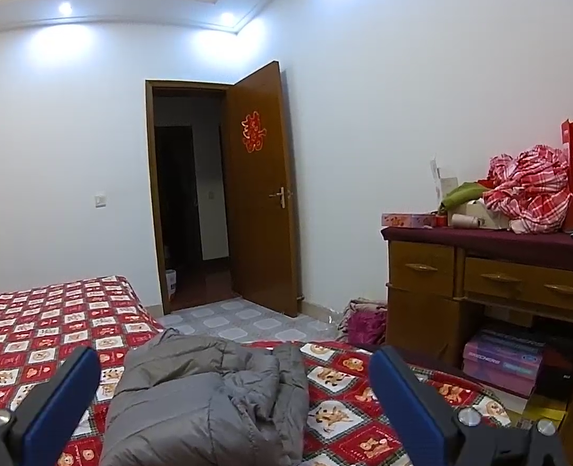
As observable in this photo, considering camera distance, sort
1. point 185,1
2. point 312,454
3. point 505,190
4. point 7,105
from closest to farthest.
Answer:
point 312,454 < point 505,190 < point 7,105 < point 185,1

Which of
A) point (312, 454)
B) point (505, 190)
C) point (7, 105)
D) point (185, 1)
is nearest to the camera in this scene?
point (312, 454)

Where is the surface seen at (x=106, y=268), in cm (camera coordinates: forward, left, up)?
(217.1, 133.8, -25.2)

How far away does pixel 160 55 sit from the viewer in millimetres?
2313

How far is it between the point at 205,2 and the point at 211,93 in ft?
2.726

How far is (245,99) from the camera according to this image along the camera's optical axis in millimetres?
2493

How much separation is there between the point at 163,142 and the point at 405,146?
202.3 centimetres

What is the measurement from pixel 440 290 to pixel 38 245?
243.8 centimetres

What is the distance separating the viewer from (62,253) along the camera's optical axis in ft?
6.435

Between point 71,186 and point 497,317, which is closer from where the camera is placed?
point 497,317

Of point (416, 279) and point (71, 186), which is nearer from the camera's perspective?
point (416, 279)

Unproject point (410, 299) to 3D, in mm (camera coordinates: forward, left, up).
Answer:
(1091, -450, -226)

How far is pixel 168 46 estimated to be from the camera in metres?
2.343

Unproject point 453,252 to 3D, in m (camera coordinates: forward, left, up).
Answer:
(0.948, -0.537, -0.051)

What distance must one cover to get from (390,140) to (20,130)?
8.046 ft

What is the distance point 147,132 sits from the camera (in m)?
2.290

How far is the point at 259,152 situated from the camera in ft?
8.011

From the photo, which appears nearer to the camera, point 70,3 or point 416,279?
point 416,279

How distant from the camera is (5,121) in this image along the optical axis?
160.2 centimetres

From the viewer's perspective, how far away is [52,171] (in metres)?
1.885

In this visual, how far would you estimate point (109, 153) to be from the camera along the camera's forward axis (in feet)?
7.047

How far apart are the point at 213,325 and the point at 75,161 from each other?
5.235 ft

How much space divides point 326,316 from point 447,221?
4.058 feet
